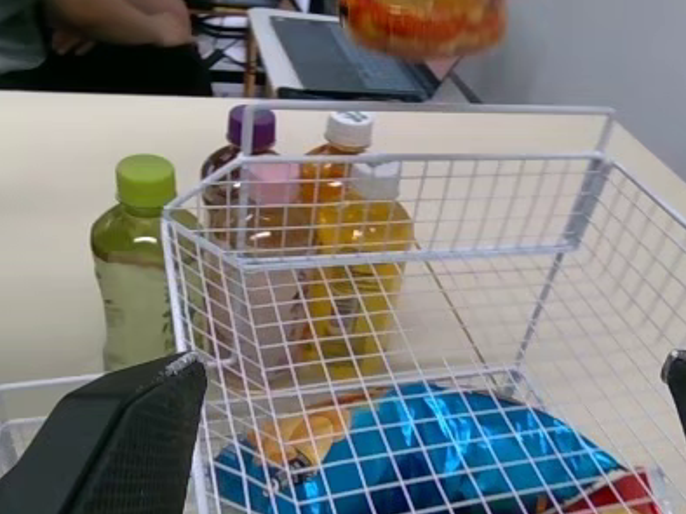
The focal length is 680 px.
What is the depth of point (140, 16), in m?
1.143
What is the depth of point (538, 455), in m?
0.316
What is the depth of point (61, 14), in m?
1.035
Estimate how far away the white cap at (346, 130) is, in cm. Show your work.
Physical span ≈ 2.8 cm
Opposite edges: (326, 130), (371, 130)
Apparent span = 371 - 326 = 45 px
Depth = focal length × physical span / apparent span = 680 × 2.8 / 45 = 42.3 cm
